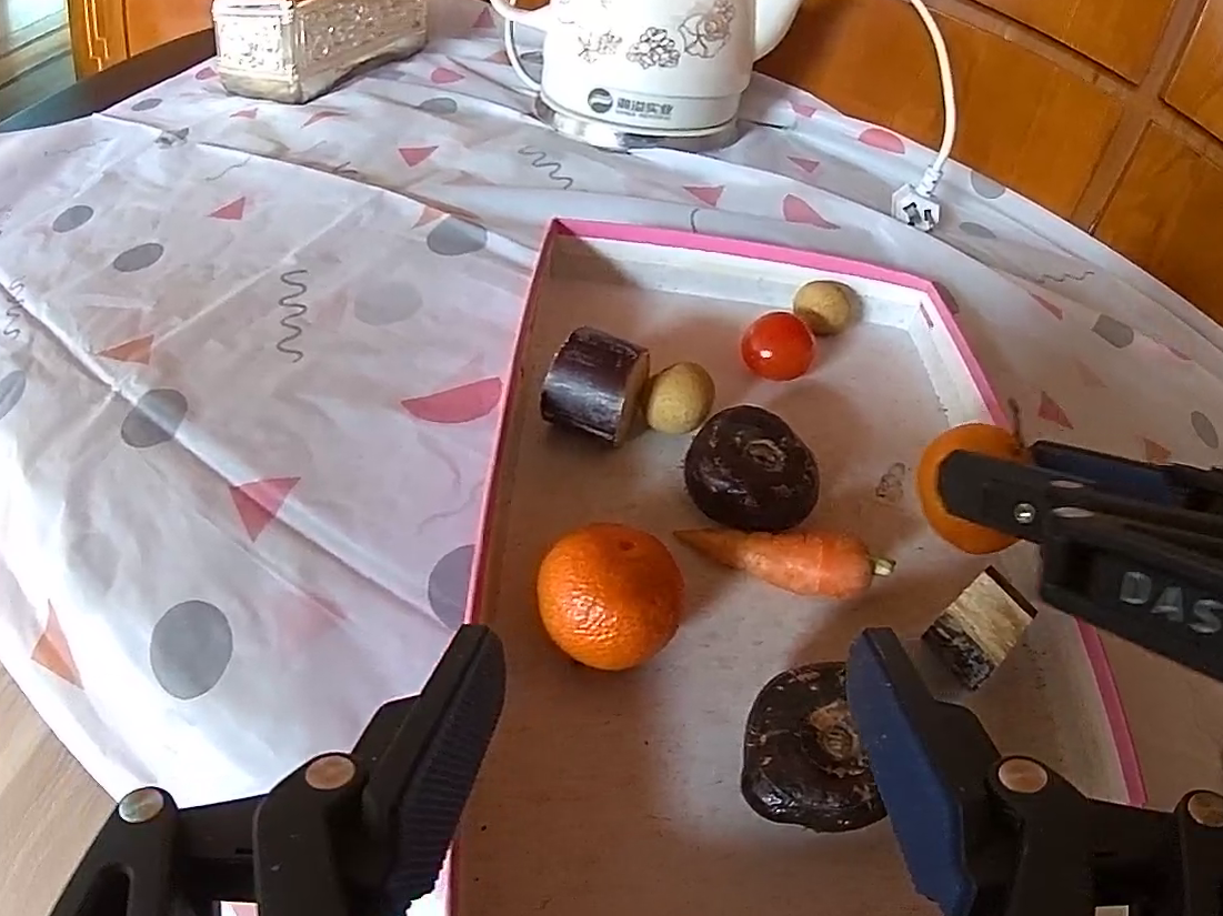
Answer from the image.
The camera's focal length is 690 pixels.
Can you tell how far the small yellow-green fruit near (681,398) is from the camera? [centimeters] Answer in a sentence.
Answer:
Its depth is about 22.6cm.
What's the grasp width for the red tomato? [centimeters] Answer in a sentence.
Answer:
I'd estimate 2.8cm.
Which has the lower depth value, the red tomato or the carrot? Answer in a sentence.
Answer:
The carrot is nearer.
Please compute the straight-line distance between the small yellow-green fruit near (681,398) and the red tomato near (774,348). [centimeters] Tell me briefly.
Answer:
Straight line: 5.5cm.
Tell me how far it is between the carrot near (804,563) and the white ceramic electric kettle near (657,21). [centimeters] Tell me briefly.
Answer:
~33.9cm
